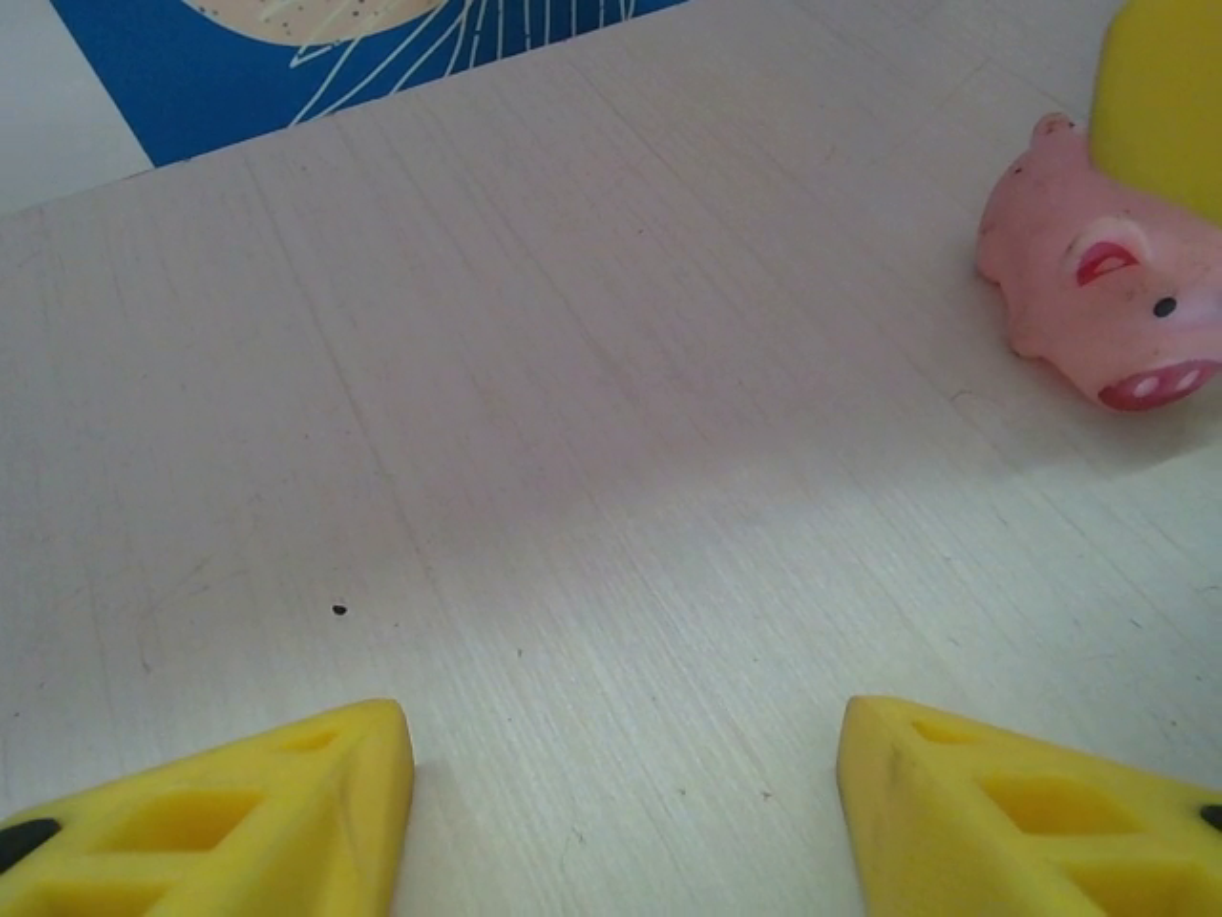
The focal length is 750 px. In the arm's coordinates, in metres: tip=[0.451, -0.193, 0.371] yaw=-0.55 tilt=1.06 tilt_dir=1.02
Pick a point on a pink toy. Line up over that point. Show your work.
Pink toy: pixel (1104, 272)
Going straight down, the gripper lands at: (624, 746)
Gap right in the image ~ 0.072 m
Gap up in the image ~ 0.061 m
Image right, in the arm's axes = (cos(yaw), sin(yaw)) = (cos(-0.55), sin(-0.55)) = (0.853, -0.523)
Image up, in the arm's axes = (-sin(yaw), cos(yaw)) = (0.523, 0.853)
Move = gap right * image right + gap up * image up = 0.072 * (0.853, -0.523) + 0.061 * (0.523, 0.853) = (0.093, 0.014) m
Goal = tip + move = (0.451, -0.193) + (0.093, 0.014) = (0.544, -0.179) m
Length of the move = sqrt(0.093**2 + 0.014**2) = 0.094 m
Already lined up (within 0.02 m)? 0.094 >= 0.02, so no
